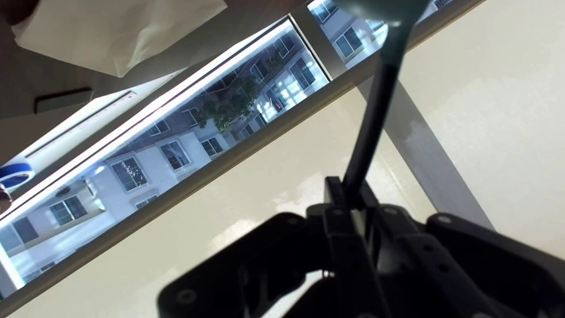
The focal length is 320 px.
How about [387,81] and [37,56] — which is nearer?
[387,81]

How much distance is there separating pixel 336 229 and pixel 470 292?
0.04m

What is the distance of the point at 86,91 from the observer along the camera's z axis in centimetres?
33.7

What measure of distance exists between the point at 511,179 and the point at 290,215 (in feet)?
2.48

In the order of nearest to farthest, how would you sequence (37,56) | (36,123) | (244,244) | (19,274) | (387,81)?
(244,244), (387,81), (37,56), (36,123), (19,274)

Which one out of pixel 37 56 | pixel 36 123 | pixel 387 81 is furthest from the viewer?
pixel 36 123

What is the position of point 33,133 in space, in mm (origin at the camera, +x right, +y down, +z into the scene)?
(-284, -31, 366)

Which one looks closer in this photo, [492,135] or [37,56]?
[37,56]

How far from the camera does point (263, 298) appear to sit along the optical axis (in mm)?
104

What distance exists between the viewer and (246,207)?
2.368 ft

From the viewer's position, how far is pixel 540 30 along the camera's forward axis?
672 mm

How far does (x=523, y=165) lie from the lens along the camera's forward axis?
69.4cm

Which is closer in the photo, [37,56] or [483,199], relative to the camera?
[37,56]

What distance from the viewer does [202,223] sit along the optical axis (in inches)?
28.45

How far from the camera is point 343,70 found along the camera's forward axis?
2.644ft

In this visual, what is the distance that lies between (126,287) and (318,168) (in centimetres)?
50.4

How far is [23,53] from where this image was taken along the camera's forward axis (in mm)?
246

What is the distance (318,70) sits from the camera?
2.848 ft

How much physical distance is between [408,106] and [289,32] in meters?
0.38

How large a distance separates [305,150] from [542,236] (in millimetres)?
545

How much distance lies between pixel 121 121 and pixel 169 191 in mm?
181

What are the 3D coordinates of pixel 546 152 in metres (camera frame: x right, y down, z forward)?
(0.554, -0.017, 0.687)

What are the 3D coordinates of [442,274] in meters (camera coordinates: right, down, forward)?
(0.041, 0.030, 0.085)
